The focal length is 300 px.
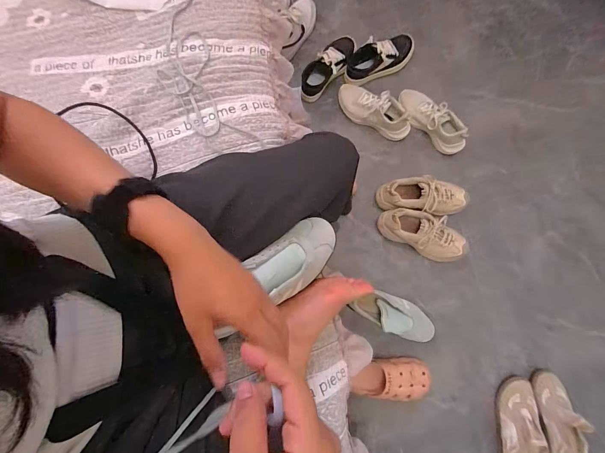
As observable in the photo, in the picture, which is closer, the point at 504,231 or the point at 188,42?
the point at 188,42

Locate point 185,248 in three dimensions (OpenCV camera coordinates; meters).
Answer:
(-0.097, 0.019, 0.251)

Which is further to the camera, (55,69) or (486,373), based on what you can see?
(486,373)

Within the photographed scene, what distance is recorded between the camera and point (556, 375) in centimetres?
81.6

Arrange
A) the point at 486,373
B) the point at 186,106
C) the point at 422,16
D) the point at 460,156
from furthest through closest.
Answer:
the point at 422,16
the point at 460,156
the point at 486,373
the point at 186,106

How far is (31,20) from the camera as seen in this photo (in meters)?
0.554

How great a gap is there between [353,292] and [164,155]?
0.395 m

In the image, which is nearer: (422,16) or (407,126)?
(407,126)

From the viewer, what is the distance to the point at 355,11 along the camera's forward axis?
43.68 inches

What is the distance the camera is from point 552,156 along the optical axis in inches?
37.85

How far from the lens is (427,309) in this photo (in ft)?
2.979

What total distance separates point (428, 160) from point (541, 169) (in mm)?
348

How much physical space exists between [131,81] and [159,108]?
7.2 centimetres

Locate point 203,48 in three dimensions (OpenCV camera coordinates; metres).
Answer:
(-0.176, -0.316, 0.539)

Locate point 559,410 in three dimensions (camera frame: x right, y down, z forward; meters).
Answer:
(0.656, 0.469, 0.772)

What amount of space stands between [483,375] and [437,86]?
920 millimetres

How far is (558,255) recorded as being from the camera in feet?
3.004

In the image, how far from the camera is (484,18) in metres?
1.064

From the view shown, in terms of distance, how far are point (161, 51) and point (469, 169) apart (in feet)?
2.938

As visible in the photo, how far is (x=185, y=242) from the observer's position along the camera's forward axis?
25.5 centimetres

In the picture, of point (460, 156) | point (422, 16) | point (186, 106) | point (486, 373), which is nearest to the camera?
point (186, 106)

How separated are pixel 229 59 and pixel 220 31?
2.26 inches

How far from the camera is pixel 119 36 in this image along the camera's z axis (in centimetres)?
55.3
